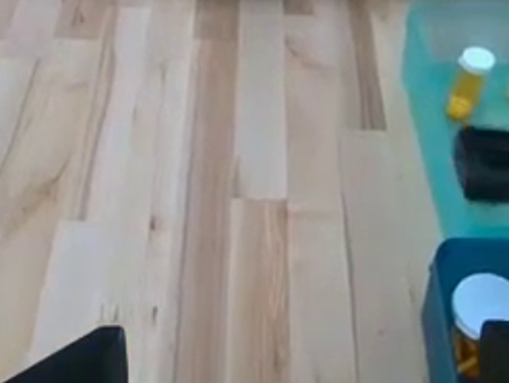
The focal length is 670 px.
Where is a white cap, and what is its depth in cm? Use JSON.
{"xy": [487, 295], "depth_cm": 41.1}
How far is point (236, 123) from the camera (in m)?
0.585
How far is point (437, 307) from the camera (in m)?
0.430
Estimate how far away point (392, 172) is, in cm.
56.0
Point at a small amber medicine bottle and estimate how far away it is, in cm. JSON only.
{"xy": [476, 56], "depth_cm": 55.1}
